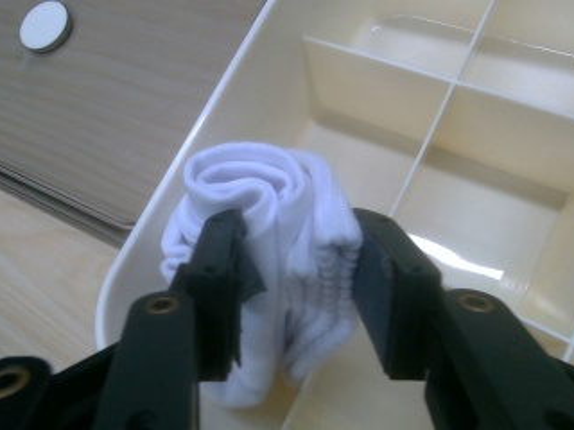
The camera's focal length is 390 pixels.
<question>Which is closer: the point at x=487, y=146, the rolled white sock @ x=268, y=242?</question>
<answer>The rolled white sock @ x=268, y=242 is closer.</answer>
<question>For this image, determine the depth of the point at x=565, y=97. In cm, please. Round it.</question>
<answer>The camera is 17 centimetres from the point at x=565, y=97.</answer>
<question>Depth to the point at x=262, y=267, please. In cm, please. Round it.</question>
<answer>Estimated at 9 centimetres.</answer>
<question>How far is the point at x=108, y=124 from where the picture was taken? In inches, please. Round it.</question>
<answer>About 8 inches from the camera.</answer>
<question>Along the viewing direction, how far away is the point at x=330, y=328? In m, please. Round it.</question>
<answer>0.10 metres from the camera.</answer>
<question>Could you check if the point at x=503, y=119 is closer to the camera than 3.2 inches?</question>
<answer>No</answer>
